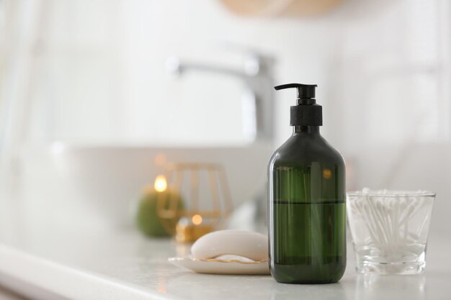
Question: dist the gold wire candle holder seen at column 195, row 200 to the lit candle seen at column 150, row 207? In m, please. Reply in plain English.
Answer: Roughly 0.14 metres.

Question: From where this photo was taken, how far away is the lit candle seen at column 150, row 207? In m, please. Reply in plain English.
Answer: 1.55 metres from the camera.

Question: Quick one: depth of the pump nozzle seen at column 304, row 106? In m, please. Reply in plain English.
Answer: The depth is 1.01 metres.

Question: the depth at the gold wire candle holder? In m, please. Reply in plain English.
Answer: That's 1.67 metres.

Question: camera to the soap dish distance pls
In m, please. Reply in plain English.
Answer: 1.06 metres, roughly.

